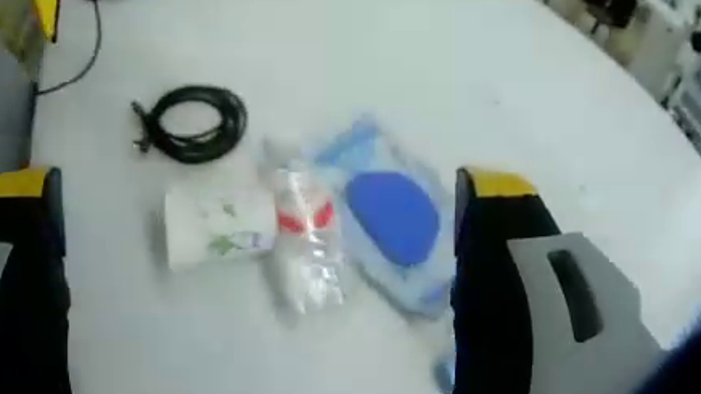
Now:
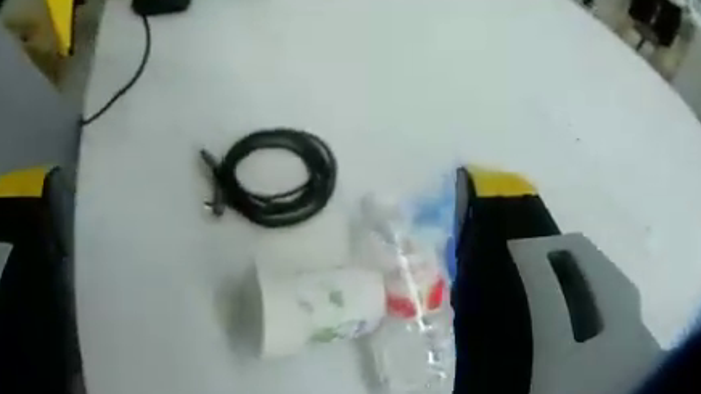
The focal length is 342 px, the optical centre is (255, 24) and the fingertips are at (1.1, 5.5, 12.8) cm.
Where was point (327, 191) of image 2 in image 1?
[238, 134]
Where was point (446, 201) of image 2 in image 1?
[344, 147]
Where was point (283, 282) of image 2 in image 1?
[185, 192]
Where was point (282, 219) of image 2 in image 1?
[198, 156]
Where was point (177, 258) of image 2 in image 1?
[108, 188]
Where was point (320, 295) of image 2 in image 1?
[216, 206]
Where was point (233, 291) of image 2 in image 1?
[154, 214]
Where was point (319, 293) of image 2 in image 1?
[215, 205]
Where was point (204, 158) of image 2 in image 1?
[135, 108]
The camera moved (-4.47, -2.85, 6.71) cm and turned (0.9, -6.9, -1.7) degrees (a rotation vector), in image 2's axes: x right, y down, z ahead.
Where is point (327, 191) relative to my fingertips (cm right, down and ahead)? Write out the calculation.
Same point in image 1: (238, 134)
Lens distortion: too large to triangulate
Depth ≈ 27.0 cm
Right of the camera ≈ 6.4 cm
Down from the camera ≈ 14.6 cm
From the fingertips = (right, down, depth) - fingertips = (6.4, 14.6, 27.0) - (1.1, 5.5, 12.8) = (5.3, 9.1, 14.2) cm
Would closing now pinch that exact spot? no
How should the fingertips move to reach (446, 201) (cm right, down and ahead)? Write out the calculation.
Same point in image 1: (344, 147)
Lens distortion: too large to triangulate
Depth ≈ 24.3 cm
Right of the camera ≈ 17.2 cm
Down from the camera ≈ 16.0 cm
From the fingertips = (right, down, depth) - fingertips = (17.2, 16.0, 24.3) - (1.1, 5.5, 12.8) = (16.1, 10.5, 11.5) cm
Would closing now pinch that exact spot? no
